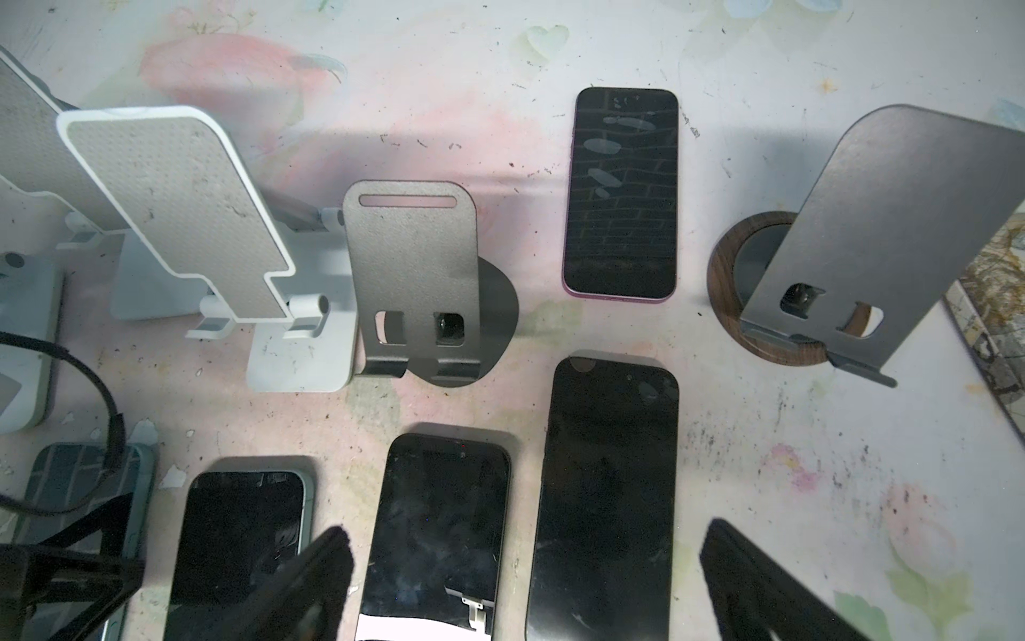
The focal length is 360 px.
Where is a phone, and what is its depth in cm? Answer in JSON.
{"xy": [603, 544], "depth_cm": 19.1}
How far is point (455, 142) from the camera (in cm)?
26.6
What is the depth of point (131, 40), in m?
0.31
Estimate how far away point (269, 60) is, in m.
0.29
